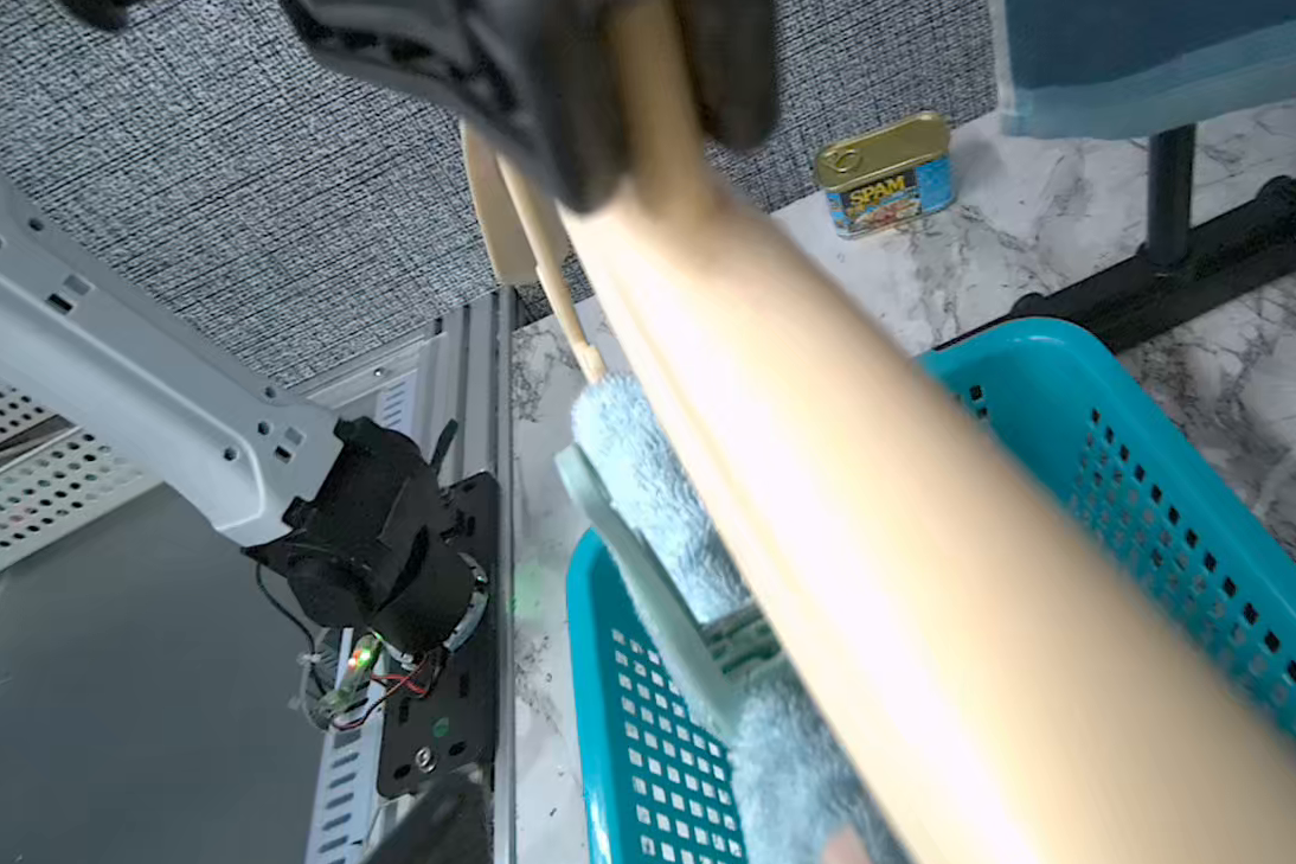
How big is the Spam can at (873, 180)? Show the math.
Real size ≈ 9.3 cm
Endpoints: (826, 196), (948, 155)
Apparent size = √((948 − 826)² + (196 − 155)²) = 129 px
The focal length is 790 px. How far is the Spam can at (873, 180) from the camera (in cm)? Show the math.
Depth = focal length × real size ÷ apparent size = 790 × 9.3 ÷ 129 = 57.0 cm
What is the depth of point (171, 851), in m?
0.48
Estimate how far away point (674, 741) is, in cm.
35.5
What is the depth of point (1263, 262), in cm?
45.9
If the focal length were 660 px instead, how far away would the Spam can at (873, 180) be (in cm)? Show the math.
Depth = focal length × real size ÷ apparent size = 660 × 9.3 ÷ 129 = 47.6 cm
